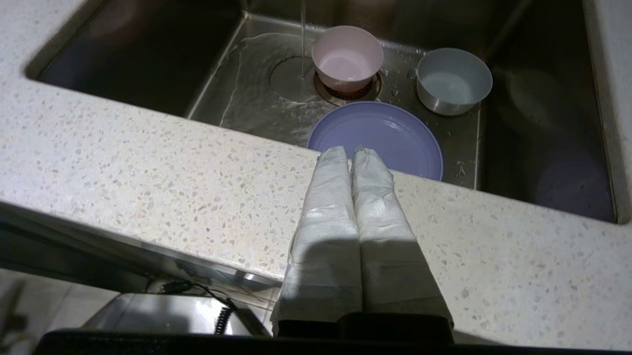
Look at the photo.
<question>I'd like to know the distance between the lilac plate at pixel (367, 124) and the drain strainer at pixel (367, 94).</question>
<answer>Best guess: 3.3 in.</answer>
<question>How wide does the pale pink bowl at pixel (347, 53) measure?</question>
<answer>About 4.6 in.</answer>
